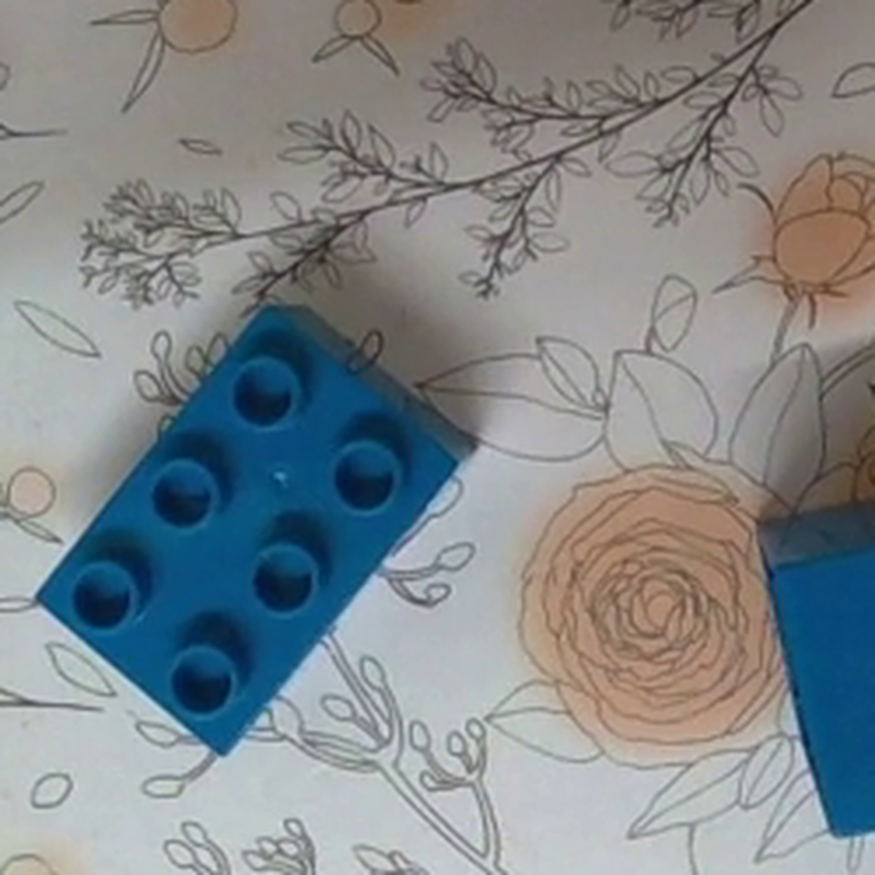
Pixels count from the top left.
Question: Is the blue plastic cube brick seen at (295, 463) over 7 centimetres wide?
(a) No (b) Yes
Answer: (a) No

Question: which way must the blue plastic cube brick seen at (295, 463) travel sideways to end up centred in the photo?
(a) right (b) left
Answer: (a) right

